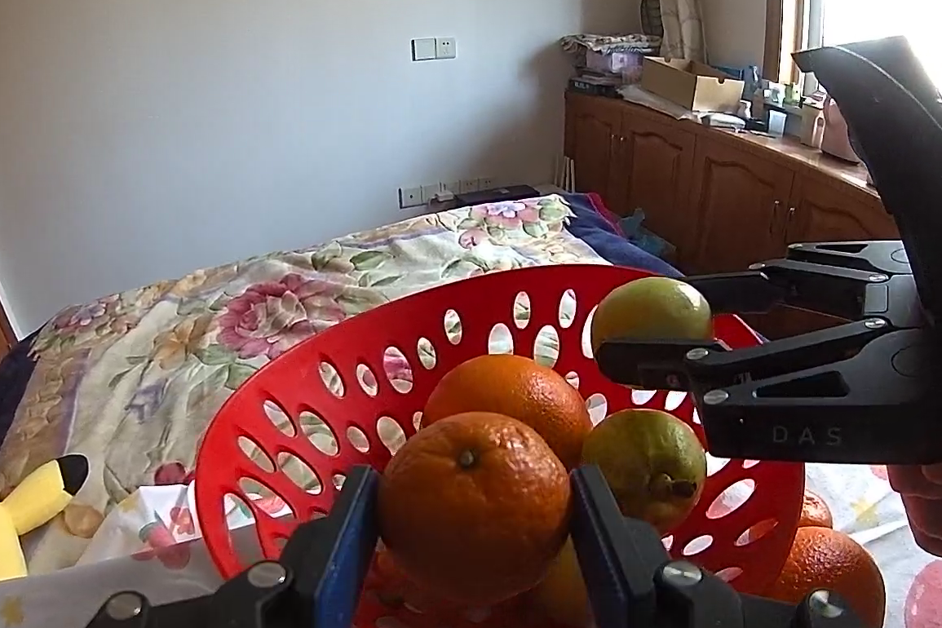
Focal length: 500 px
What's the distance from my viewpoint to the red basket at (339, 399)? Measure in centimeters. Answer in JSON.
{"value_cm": 24.9}
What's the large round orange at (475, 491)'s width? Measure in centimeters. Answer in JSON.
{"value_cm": 4.2}
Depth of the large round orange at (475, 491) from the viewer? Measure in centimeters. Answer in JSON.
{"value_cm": 9.8}
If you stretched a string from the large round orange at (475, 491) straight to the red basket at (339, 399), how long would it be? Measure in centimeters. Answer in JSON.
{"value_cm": 16.6}
